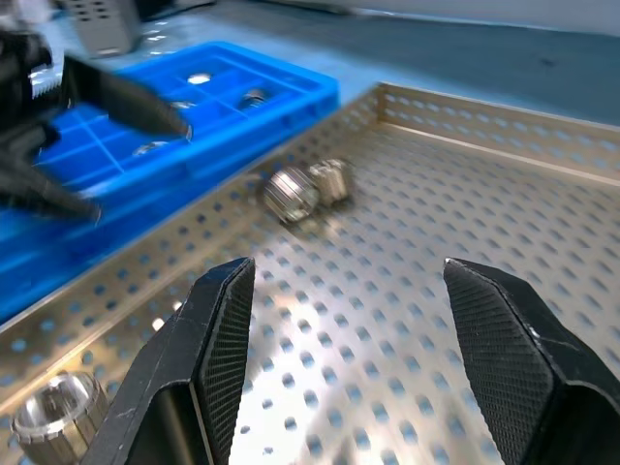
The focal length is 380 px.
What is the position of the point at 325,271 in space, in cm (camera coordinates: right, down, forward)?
(1.2, 2.4, 24.6)

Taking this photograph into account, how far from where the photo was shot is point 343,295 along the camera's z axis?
0.23 metres

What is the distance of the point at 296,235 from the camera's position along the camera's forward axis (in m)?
0.27

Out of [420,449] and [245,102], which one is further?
[245,102]

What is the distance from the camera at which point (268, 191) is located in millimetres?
269

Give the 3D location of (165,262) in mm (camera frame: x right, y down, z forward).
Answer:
(-92, 18, 249)

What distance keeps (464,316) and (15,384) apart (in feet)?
0.75

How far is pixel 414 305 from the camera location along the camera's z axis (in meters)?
0.22

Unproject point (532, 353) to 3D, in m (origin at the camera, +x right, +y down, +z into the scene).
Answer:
(0.038, 0.020, 0.064)

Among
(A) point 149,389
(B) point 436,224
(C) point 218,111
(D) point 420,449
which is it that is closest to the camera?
(A) point 149,389

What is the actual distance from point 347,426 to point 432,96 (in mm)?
275

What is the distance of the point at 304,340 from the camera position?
8.31 inches

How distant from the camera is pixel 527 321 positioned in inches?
2.68

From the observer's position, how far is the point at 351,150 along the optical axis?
13.61 inches

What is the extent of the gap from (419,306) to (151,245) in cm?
16.5

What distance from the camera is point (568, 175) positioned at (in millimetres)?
287

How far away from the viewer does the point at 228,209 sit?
273mm

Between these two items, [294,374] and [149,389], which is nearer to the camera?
[149,389]

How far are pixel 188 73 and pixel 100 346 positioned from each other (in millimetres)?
329

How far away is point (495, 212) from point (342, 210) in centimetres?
10.8

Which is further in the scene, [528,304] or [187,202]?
[187,202]

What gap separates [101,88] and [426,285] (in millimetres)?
210

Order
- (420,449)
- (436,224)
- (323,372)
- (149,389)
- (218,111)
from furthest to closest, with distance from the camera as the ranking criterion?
(218,111) > (436,224) > (323,372) > (420,449) > (149,389)
